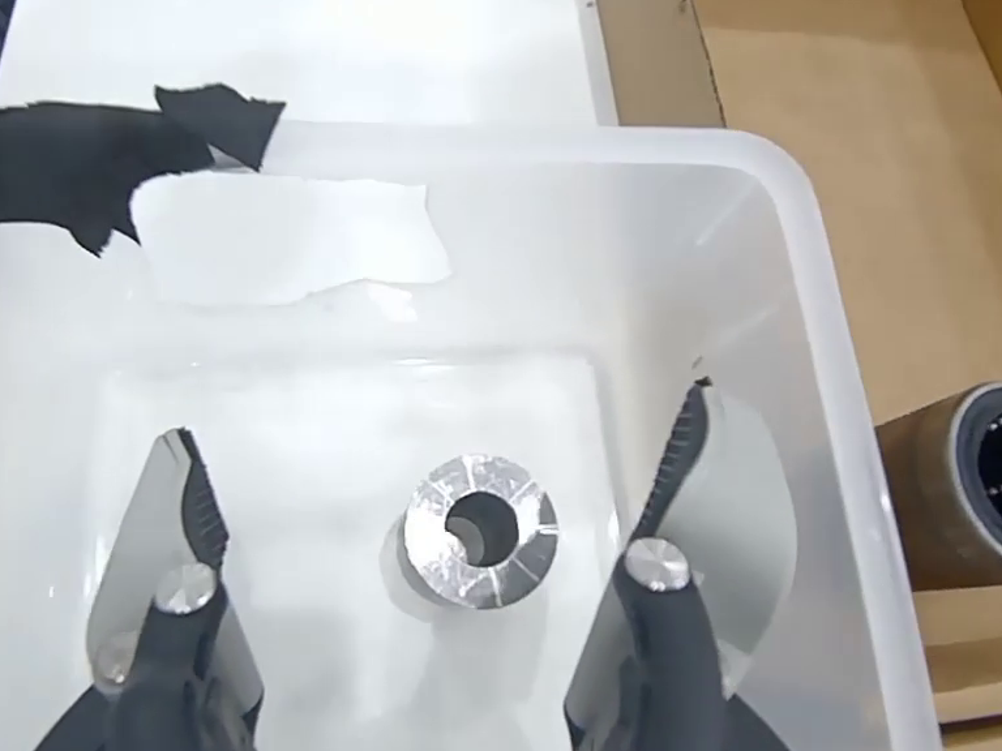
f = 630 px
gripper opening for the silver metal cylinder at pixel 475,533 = 3.8 centimeters
